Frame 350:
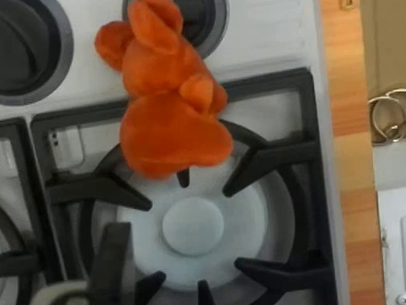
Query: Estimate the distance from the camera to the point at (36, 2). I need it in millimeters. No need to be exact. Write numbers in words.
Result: Two hundred sixty-eight millimetres.
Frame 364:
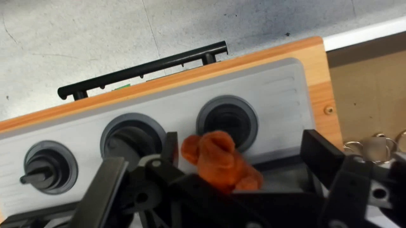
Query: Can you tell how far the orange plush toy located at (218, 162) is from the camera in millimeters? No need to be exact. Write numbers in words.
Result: One hundred forty-one millimetres.
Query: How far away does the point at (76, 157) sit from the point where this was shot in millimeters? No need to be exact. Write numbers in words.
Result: One hundred ninety-nine millimetres.
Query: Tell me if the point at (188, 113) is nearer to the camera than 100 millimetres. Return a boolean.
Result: False
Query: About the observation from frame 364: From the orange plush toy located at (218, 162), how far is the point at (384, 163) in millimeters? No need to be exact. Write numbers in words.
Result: Two hundred forty-seven millimetres.
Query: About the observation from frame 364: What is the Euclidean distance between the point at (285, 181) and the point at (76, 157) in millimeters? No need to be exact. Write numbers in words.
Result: One hundred seventy-four millimetres.
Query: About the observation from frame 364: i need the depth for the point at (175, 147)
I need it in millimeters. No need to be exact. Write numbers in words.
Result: One hundred thirty-six millimetres.
